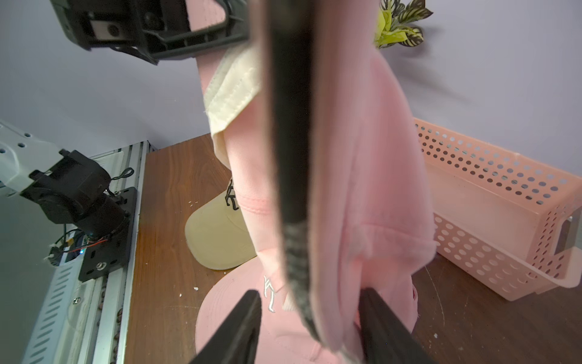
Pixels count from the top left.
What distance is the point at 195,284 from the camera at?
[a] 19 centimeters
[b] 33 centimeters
[b]

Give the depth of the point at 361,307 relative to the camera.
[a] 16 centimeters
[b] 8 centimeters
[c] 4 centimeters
[b]

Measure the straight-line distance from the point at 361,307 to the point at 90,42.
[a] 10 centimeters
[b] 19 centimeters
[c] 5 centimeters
[b]

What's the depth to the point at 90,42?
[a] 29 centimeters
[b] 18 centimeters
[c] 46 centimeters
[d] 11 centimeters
[d]

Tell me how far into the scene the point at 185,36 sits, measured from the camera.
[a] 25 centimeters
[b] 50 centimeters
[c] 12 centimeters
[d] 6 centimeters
[c]

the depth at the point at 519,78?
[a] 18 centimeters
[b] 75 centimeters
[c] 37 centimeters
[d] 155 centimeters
[c]

